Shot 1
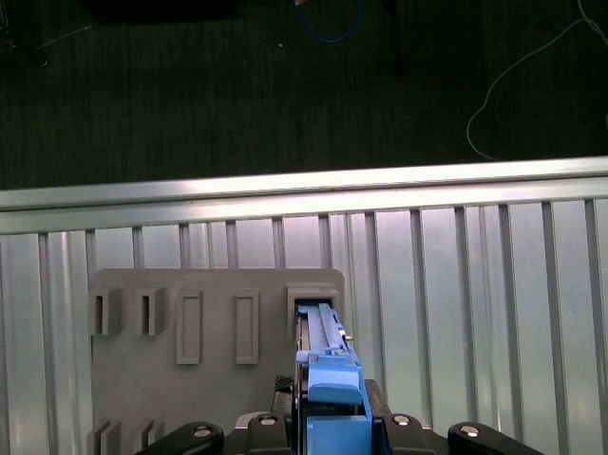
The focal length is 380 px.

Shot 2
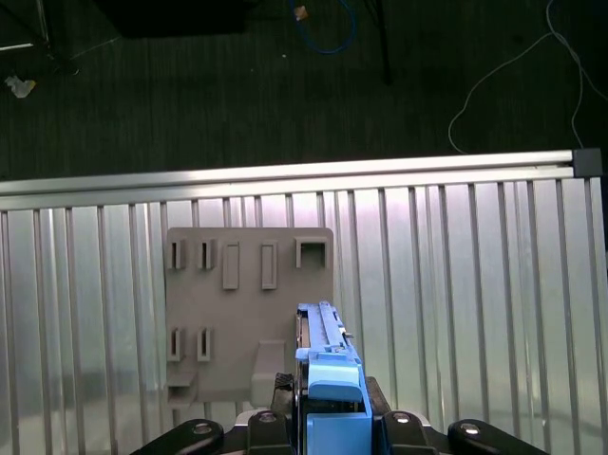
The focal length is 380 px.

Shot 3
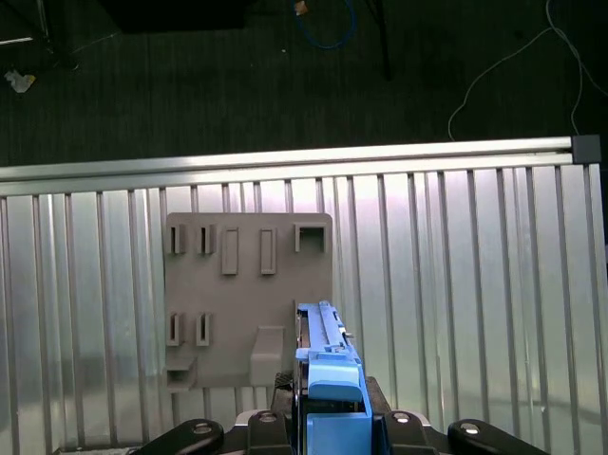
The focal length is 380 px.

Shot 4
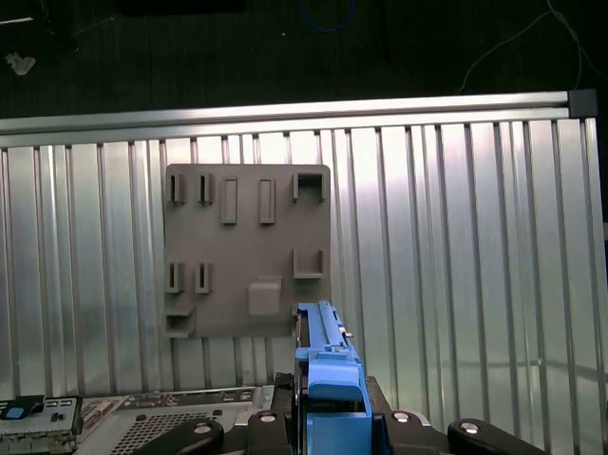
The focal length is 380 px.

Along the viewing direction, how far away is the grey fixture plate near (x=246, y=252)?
Approximately 467 mm.

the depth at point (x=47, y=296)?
Approximately 468 mm.

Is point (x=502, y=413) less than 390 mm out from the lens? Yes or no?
No.

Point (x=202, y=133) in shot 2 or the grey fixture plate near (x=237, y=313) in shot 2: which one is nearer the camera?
The grey fixture plate near (x=237, y=313) in shot 2.

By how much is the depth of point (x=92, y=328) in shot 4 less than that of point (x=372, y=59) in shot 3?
841 mm.

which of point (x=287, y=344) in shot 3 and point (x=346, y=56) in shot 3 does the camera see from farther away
Point (x=346, y=56) in shot 3.

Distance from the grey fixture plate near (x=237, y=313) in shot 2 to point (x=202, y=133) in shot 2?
Approximately 977 mm.

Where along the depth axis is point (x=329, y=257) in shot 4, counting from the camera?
Approximately 473 mm.

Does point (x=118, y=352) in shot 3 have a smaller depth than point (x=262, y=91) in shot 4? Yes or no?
Yes.

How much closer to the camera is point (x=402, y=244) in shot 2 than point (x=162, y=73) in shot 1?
649 mm.

